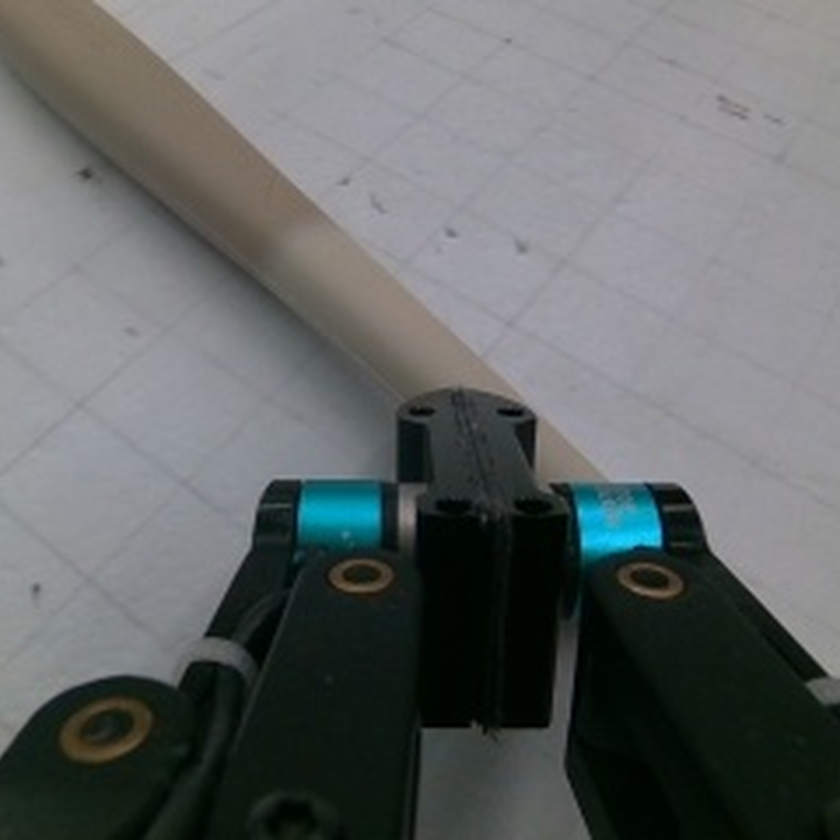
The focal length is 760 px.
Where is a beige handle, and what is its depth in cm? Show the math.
Pixel: (110, 85)
Endpoints: (209, 239), (272, 169)
Apparent size = sqrt((272 - 209)^2 + (239 - 169)^2) = 94 px
Physical size: about 1.7 cm
Distance from the camera = focal length * physical size / apparent size = 760 * 1.7 / 94 = 13.7 cm
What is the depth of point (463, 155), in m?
0.162
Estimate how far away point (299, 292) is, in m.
0.125
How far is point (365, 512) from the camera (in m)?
0.080
